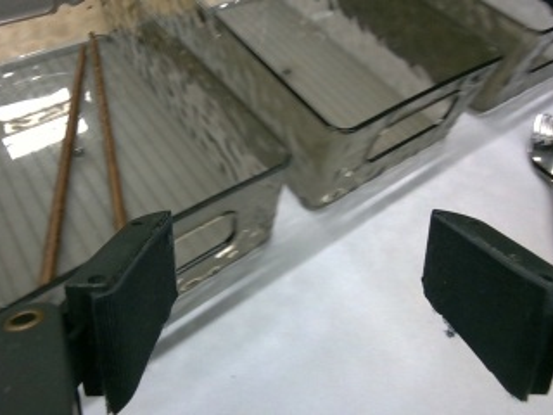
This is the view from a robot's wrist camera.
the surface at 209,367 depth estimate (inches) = 7.6
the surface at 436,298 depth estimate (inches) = 3.8
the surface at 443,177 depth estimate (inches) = 11.3
